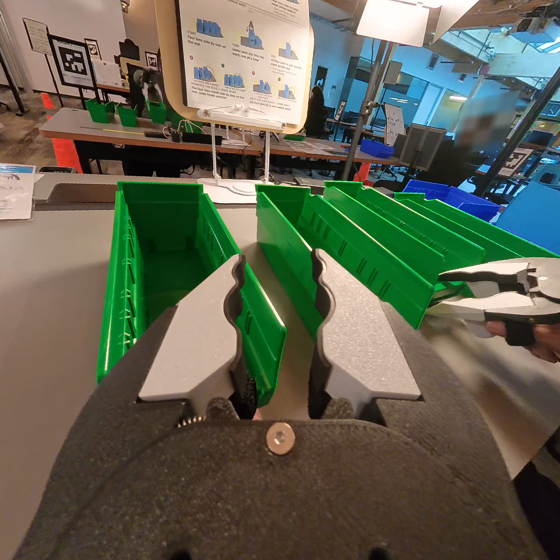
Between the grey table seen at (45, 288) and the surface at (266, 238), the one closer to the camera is the grey table seen at (45, 288).
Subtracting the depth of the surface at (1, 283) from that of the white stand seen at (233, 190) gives 0.338 m.
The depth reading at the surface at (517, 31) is 3.938 m.
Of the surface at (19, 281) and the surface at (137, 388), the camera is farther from the surface at (19, 281).
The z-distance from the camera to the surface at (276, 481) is 0.044 m.
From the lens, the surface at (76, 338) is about 0.235 m away.
